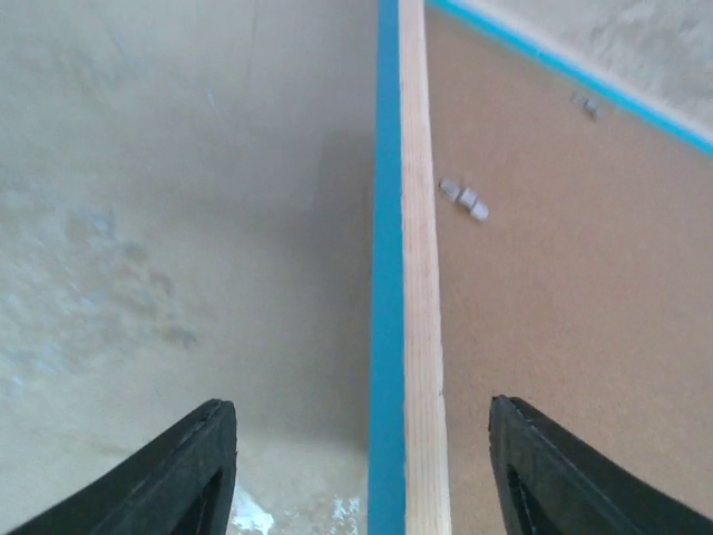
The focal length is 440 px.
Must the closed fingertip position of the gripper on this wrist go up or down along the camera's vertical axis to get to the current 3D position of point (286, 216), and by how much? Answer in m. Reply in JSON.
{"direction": "up", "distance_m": 0.066}

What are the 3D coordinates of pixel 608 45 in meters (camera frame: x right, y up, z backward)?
(0.216, 0.193, -0.370)

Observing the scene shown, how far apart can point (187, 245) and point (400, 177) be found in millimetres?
147

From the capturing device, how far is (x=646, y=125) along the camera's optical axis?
1.172 ft

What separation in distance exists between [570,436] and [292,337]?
0.645 ft

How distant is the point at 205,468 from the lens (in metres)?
0.08

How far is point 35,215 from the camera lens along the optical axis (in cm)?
23.2

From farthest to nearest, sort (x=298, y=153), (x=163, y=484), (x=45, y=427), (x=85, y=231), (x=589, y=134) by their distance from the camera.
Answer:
1. (x=589, y=134)
2. (x=298, y=153)
3. (x=85, y=231)
4. (x=45, y=427)
5. (x=163, y=484)

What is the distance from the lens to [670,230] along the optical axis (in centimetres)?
32.7

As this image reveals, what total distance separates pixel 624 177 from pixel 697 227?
0.08 meters

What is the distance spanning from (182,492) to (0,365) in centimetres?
20.7

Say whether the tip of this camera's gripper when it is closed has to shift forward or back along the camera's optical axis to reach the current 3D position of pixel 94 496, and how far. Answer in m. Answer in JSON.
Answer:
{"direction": "back", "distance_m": 0.039}

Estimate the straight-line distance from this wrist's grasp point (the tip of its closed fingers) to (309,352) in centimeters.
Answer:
16.2

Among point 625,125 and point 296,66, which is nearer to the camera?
point 296,66

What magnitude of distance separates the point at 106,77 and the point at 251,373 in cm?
19.5

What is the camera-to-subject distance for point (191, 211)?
25.3 centimetres

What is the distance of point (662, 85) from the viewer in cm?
37.7

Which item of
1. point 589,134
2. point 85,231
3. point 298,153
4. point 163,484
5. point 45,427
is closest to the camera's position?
point 163,484

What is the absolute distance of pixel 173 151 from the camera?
258mm

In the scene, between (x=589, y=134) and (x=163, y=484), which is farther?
(x=589, y=134)

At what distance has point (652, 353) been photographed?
0.28m

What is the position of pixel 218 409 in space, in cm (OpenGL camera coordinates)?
(-2.8, -2.9, -8.8)

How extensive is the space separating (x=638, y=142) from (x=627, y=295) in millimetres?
143

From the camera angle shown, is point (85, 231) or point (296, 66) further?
point (296, 66)

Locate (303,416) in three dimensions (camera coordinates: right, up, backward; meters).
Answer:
(-0.031, -0.083, -0.246)

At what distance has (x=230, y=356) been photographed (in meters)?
0.24

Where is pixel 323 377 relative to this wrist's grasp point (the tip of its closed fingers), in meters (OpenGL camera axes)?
(-0.021, -0.029, -0.158)
